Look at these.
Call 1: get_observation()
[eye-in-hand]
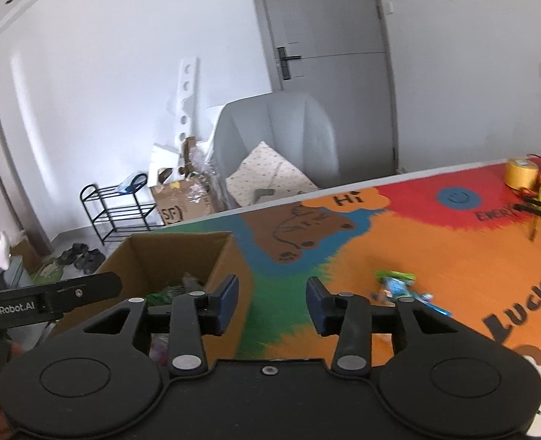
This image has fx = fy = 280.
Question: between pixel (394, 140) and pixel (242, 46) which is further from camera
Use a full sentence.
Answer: Given pixel (394, 140) and pixel (242, 46), the farther one from the lens is pixel (394, 140).

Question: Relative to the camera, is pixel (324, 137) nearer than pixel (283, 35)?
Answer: yes

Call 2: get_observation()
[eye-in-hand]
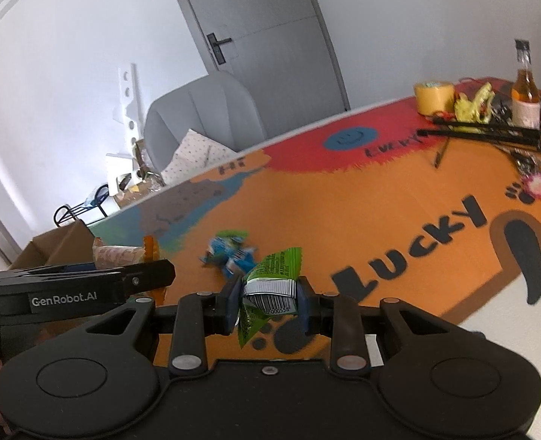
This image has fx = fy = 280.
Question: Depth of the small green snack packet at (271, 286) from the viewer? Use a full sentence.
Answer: In camera coordinates, the small green snack packet at (271, 286) has a depth of 0.13 m.

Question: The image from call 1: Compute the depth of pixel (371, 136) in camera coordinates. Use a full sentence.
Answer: As far as I can tell, pixel (371, 136) is 1.95 m from the camera.

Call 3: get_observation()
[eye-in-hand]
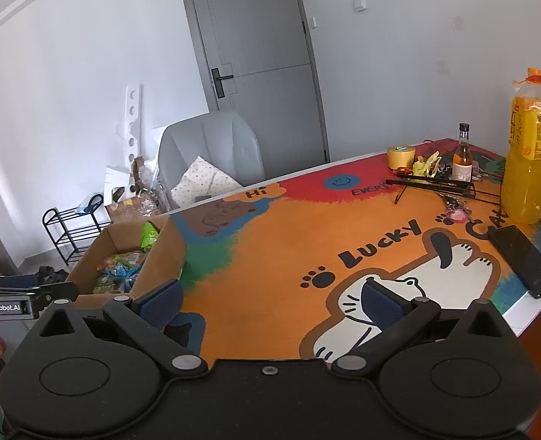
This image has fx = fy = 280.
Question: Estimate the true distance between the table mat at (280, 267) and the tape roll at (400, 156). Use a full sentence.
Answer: The real-world distance between the table mat at (280, 267) and the tape roll at (400, 156) is approximately 0.45 m.

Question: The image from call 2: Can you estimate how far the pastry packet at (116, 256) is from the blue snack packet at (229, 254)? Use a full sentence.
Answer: Measured point to point, the blue snack packet at (229, 254) and the pastry packet at (116, 256) are 0.11 m apart.

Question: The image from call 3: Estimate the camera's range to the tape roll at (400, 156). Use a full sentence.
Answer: The camera depth at the tape roll at (400, 156) is 0.67 m.

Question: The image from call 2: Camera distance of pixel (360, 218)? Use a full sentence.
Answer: The estimated depth of pixel (360, 218) from the camera is 0.28 m.

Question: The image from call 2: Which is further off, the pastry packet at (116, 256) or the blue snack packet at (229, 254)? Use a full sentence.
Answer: Of the pastry packet at (116, 256) and the blue snack packet at (229, 254), the more remote from the camera is the blue snack packet.

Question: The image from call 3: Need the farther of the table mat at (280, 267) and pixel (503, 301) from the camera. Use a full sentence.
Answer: Out of the table mat at (280, 267) and pixel (503, 301), the one further from the camera is the table mat at (280, 267).

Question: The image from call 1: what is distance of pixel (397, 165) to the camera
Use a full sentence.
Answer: Pixel (397, 165) lies at roughly 2.03 m from the camera.

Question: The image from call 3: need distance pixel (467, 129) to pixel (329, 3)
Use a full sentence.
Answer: Measured in 3D, the distance from pixel (467, 129) to pixel (329, 3) is 1.45 m.

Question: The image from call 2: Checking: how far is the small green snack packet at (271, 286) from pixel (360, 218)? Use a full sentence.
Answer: Measured in 3D, the distance from the small green snack packet at (271, 286) to pixel (360, 218) is 0.19 m.

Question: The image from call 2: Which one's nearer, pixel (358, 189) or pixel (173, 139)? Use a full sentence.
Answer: Of pixel (173, 139) and pixel (358, 189), the one nearer the lens is pixel (358, 189).

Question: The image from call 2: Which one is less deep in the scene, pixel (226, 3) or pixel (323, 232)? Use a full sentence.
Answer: When pixel (226, 3) and pixel (323, 232) are compared by distance to the camera, the closer is pixel (323, 232).

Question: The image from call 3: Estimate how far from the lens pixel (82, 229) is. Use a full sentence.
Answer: As far as I can tell, pixel (82, 229) is 2.09 m from the camera.

